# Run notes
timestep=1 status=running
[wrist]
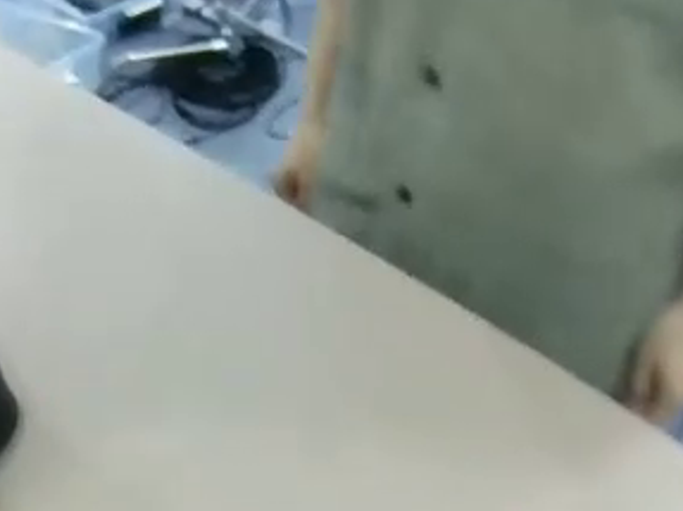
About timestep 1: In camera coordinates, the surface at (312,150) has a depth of 80.5 centimetres.
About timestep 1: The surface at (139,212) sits 57.7 centimetres from the camera.
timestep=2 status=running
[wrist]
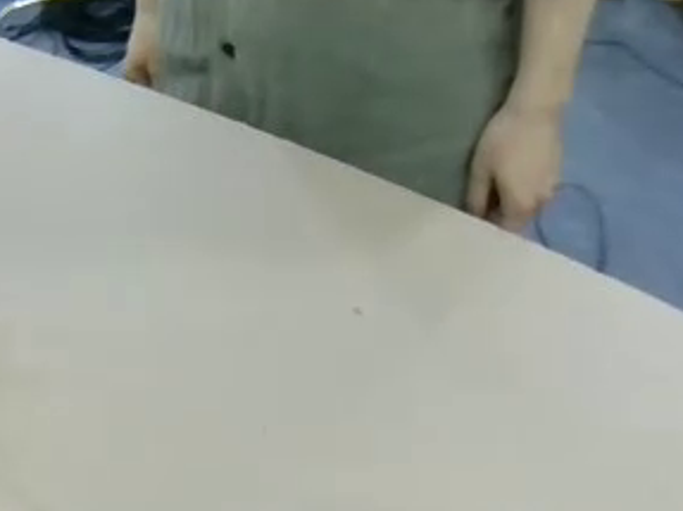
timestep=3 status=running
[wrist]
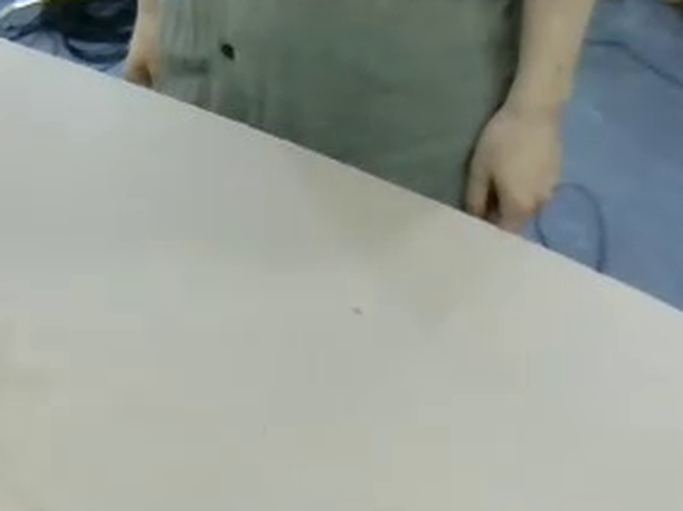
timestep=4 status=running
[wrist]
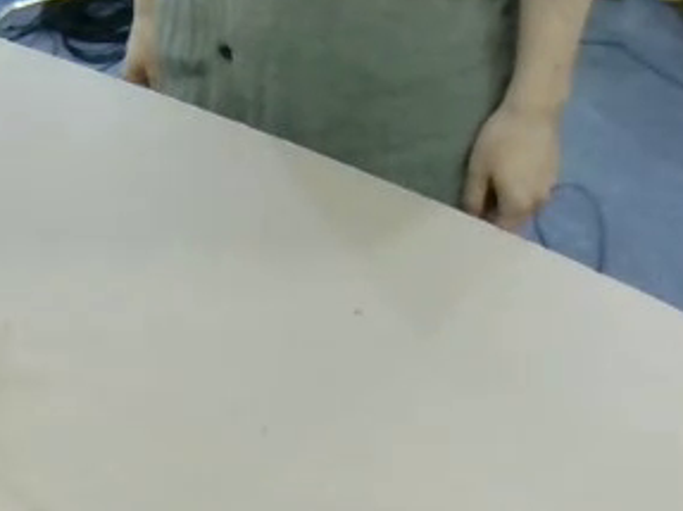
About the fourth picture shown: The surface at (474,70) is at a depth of 66.6 centimetres.
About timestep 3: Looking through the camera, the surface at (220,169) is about 53.6 centimetres away.
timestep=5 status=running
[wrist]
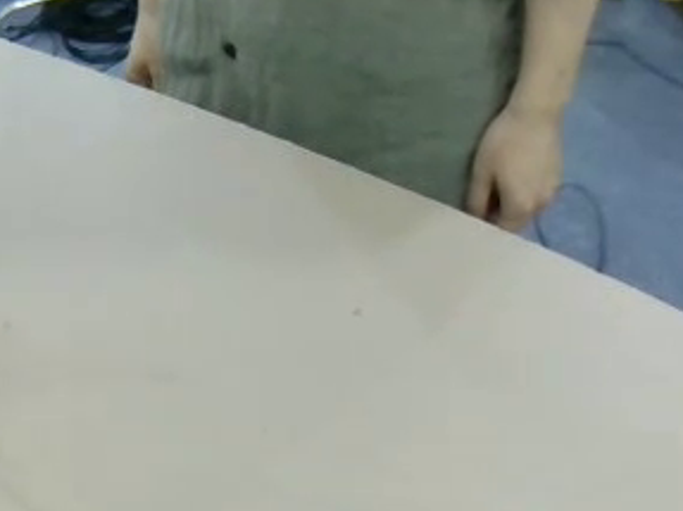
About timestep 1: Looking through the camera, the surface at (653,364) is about 63.9 centimetres away.
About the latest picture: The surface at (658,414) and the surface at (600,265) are 127.1 centimetres apart.
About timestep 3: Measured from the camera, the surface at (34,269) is 48.8 centimetres away.
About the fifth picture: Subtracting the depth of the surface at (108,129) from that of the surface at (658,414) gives -16.1 centimetres.
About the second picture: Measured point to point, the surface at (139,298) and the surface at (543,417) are 22.6 centimetres apart.
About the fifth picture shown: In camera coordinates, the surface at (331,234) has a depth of 49.6 centimetres.
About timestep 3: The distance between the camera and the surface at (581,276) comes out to 47.1 centimetres.
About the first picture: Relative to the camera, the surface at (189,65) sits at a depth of 233.1 centimetres.
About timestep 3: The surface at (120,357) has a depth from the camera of 44.3 centimetres.
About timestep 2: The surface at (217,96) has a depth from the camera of 72.6 centimetres.
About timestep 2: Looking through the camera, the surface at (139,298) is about 47.0 centimetres away.
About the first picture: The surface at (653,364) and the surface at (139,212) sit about 39.9 centimetres from each other.
